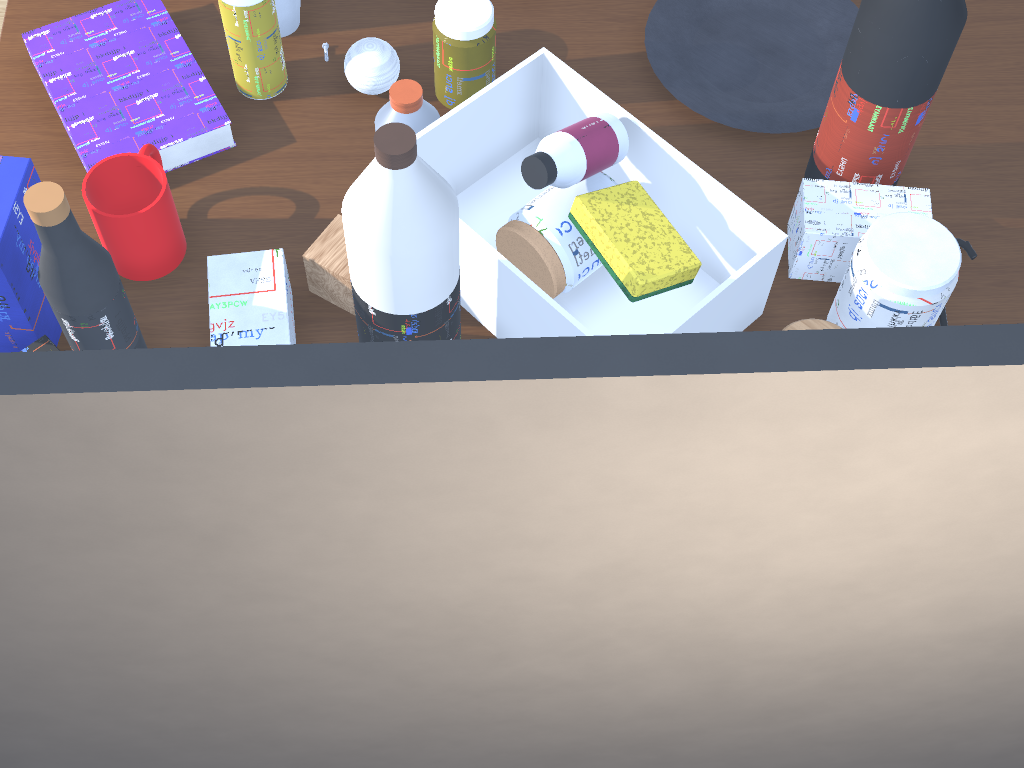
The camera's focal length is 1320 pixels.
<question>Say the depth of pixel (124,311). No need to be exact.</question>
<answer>about 1111 mm</answer>
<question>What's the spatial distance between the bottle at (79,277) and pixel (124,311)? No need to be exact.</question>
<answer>about 72 mm</answer>
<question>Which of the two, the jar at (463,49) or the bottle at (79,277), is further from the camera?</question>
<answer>the jar</answer>
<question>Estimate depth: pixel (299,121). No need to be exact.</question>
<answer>about 1341 mm</answer>
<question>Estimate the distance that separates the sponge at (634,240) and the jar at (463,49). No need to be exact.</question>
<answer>about 287 mm</answer>
